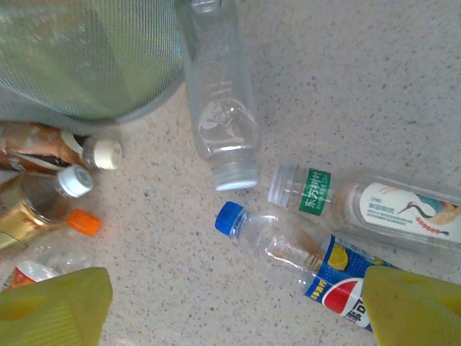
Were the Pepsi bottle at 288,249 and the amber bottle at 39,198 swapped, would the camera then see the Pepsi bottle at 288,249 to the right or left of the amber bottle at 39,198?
left
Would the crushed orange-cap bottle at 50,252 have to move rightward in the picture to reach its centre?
yes
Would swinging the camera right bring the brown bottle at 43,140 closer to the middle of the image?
no
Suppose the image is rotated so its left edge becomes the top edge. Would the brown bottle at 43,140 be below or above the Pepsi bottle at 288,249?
above
